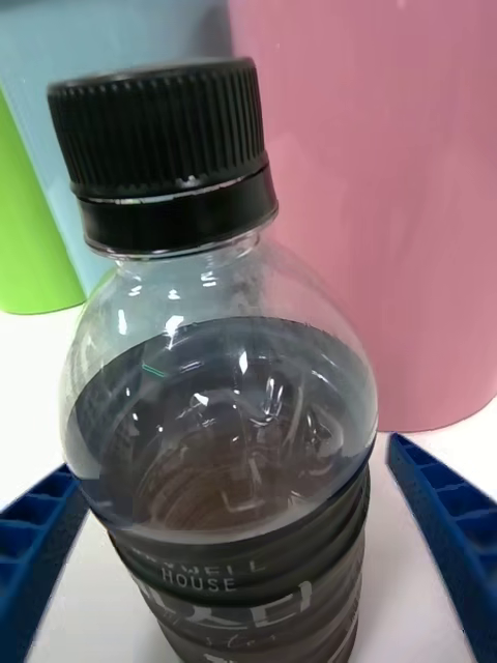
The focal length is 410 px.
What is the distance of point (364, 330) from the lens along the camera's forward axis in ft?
0.65

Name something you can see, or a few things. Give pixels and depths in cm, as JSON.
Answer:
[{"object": "bottle", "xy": [216, 435], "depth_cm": 7.6}]

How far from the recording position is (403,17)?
127mm

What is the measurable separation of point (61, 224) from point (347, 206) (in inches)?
8.03

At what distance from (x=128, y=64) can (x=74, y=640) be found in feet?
0.87

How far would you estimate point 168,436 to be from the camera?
0.08m

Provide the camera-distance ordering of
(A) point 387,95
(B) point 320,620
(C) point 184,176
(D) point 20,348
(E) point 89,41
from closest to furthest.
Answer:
(C) point 184,176 < (B) point 320,620 < (A) point 387,95 < (E) point 89,41 < (D) point 20,348

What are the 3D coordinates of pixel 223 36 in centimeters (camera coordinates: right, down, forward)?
(-1.1, -16.0, 21.6)

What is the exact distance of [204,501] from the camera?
7.7 cm

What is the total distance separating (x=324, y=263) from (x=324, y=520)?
12.7cm

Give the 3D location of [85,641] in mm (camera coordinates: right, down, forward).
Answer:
(-63, 122, 160)

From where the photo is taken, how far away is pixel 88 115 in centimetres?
6.6

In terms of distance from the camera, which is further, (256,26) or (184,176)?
(256,26)

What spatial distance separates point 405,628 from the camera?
0.15 metres

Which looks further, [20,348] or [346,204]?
[20,348]

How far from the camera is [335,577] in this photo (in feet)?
0.34

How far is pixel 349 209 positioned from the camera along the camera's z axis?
0.17m

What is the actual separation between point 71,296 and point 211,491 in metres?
0.37
